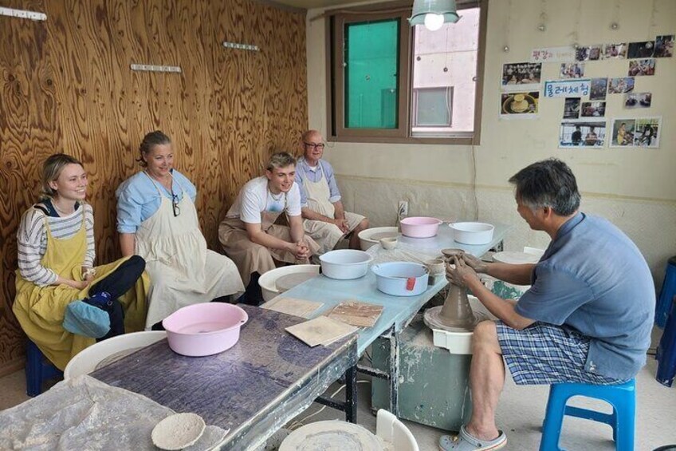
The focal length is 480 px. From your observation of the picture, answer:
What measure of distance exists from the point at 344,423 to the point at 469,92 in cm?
307

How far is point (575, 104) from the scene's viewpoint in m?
3.34

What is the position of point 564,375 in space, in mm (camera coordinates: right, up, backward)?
(853, -564, -1809)

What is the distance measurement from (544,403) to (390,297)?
103cm

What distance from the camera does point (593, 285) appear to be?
5.38ft

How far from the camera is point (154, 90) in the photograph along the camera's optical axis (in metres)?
3.13

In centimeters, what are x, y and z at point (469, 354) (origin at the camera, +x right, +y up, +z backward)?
(53, -52, -195)

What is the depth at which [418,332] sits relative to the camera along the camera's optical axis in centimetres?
213

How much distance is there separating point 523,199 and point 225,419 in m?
1.29

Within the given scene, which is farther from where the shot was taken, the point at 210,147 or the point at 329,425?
the point at 210,147

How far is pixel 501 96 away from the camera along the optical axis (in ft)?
11.7

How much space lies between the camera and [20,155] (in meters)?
2.50

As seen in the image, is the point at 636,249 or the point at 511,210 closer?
the point at 636,249

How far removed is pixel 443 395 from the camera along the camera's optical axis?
2.02 meters

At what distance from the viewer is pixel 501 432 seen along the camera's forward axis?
6.57ft

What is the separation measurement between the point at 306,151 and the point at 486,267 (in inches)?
79.4

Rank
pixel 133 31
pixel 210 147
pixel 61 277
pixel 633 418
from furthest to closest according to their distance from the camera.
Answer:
pixel 210 147
pixel 133 31
pixel 61 277
pixel 633 418

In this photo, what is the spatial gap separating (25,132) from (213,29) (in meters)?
1.52

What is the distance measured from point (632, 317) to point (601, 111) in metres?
2.08

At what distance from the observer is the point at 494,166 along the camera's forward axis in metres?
3.70

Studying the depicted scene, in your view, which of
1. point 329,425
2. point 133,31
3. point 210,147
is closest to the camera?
point 329,425

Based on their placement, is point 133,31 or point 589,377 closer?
point 589,377

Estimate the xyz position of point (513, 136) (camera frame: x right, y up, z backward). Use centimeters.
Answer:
(131, 67, -359)
